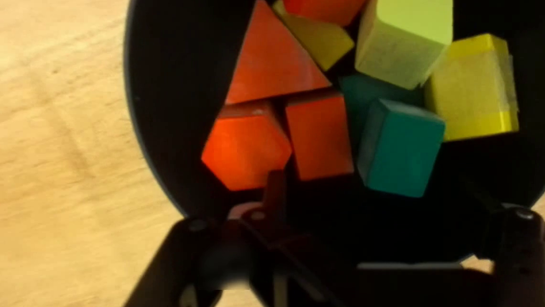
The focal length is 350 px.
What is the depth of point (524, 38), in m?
0.15
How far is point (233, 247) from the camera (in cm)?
11.1
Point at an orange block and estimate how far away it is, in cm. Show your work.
Pixel: (246, 149)
Opposite edges: (202, 160), (289, 144)
Span in pixels = √((289 - 202)² + (160 - 144)²) = 88 px
True span ≈ 3.9 cm
Distance = focal length · true span / span in pixels = 350 · 3.9 / 88 = 15.5 cm
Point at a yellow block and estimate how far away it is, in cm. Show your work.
Pixel: (473, 89)
Opposite edges: (462, 39), (477, 137)
Span in pixels = √((477 - 462)² + (137 - 39)²) = 99 px
True span ≈ 4.0 cm
Distance = focal length · true span / span in pixels = 350 · 4.0 / 99 = 14.1 cm
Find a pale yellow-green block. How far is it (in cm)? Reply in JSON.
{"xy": [411, 27], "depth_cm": 12.1}
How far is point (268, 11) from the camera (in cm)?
14.1
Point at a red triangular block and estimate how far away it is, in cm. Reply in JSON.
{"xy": [274, 63], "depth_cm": 14.7}
